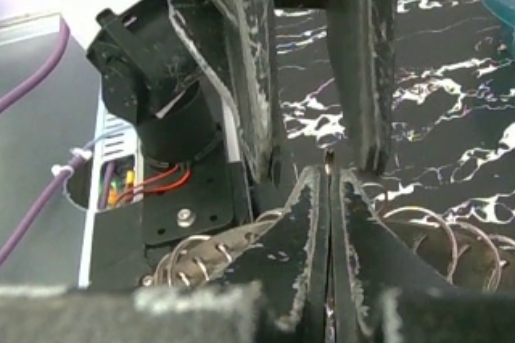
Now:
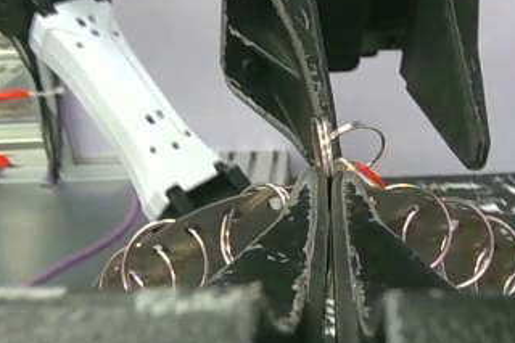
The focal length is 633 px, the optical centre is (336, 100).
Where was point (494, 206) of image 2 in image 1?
out of view
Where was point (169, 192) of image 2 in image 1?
[100, 17]
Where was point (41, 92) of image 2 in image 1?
out of view
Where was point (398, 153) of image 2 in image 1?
out of view
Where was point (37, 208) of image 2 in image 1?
out of view
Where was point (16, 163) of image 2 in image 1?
out of view
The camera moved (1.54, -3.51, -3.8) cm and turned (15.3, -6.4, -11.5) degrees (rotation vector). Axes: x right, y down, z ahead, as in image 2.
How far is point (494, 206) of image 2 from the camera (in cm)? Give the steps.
Same point in image 1: out of view, so can't triangulate
Depth by eye ≈ 71.7 cm
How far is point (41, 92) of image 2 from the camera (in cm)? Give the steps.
Same point in image 1: out of view, so can't triangulate
Depth by eye ≈ 77.7 cm
